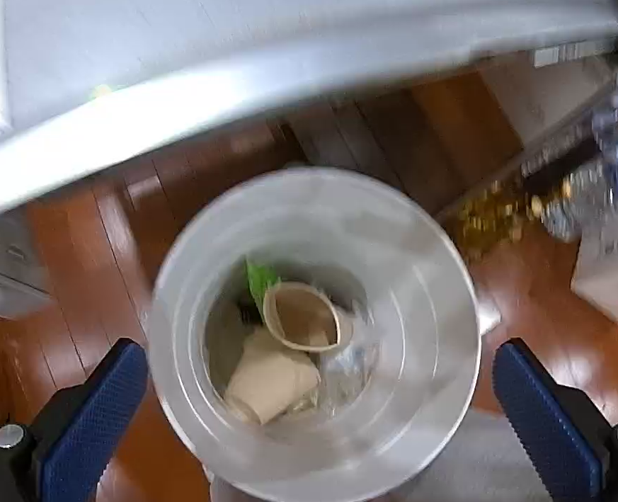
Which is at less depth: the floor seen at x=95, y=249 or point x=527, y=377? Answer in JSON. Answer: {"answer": "point x=527, y=377"}
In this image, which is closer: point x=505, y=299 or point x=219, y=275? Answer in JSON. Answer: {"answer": "point x=219, y=275"}
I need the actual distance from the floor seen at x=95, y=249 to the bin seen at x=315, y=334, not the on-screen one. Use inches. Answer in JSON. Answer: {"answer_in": 21.6}
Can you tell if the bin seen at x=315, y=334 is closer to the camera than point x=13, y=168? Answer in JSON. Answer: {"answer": false}
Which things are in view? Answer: There is a pale round bin, beige cups, a green item, clear plastic, a light grey surface, a reddish-brown floor and two blue gripper pads.
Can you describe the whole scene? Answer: The camera looks down into a round, pale bin with beige cups, something green and some clear plastic inside. The bin is on a shiny reddish-brown floor beside the edge of a light grey surface. Two dark blue gripper pads show at the left and right.
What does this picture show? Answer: It shows a gripper's view from above of an open bin holding a few discarded items, including beige cups.
